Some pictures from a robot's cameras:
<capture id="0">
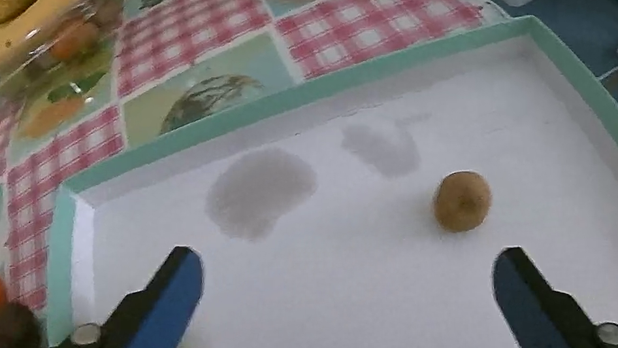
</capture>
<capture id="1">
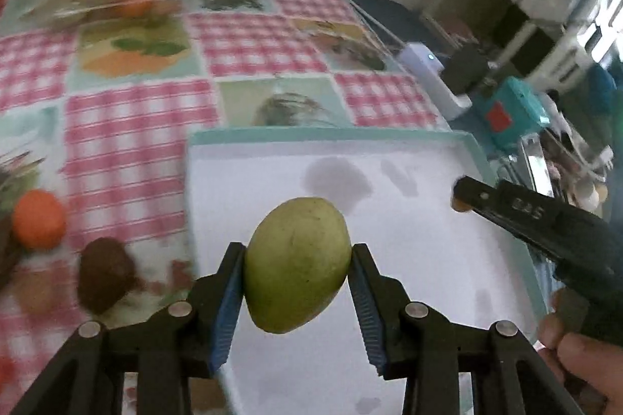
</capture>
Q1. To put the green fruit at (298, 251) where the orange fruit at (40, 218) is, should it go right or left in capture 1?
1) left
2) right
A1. 1)

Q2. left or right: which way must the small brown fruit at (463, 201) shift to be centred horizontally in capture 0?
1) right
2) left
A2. 2)

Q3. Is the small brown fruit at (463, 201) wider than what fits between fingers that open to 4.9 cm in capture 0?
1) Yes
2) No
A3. 2)

